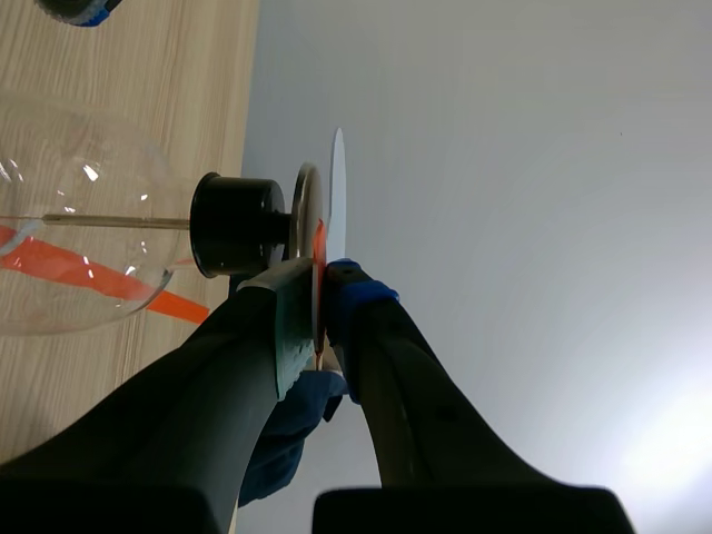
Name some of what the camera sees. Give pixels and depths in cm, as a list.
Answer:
- cap (303,213): 15.1 cm

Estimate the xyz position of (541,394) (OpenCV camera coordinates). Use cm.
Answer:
(50.8, 37.1, 123.6)

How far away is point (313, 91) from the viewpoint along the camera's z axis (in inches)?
31.56

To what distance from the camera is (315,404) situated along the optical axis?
597mm

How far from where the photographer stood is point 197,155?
440 mm

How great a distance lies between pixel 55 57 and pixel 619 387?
1.421 meters

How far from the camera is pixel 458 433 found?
2.47 inches

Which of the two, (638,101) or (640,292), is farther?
(640,292)

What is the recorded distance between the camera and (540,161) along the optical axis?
2.917ft

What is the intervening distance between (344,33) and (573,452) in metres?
1.390

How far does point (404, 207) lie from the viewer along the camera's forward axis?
932mm

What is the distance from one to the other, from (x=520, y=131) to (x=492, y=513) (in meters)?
0.913

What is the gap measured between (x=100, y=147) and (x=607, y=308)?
1140 mm

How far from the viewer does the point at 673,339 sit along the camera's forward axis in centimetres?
114.4

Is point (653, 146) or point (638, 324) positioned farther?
point (638, 324)

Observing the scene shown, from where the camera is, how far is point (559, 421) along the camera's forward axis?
1302mm

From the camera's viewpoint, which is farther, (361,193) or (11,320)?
(361,193)

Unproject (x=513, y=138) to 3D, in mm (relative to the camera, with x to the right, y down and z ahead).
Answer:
(299, -251, 862)
